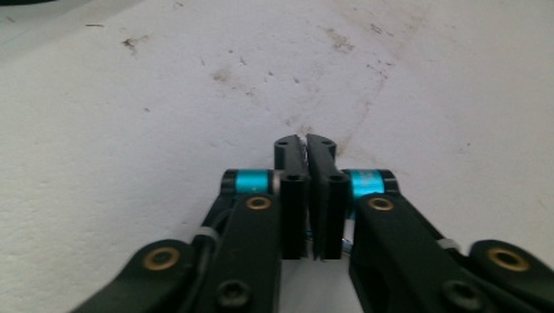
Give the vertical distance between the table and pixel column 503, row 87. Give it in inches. 0.0
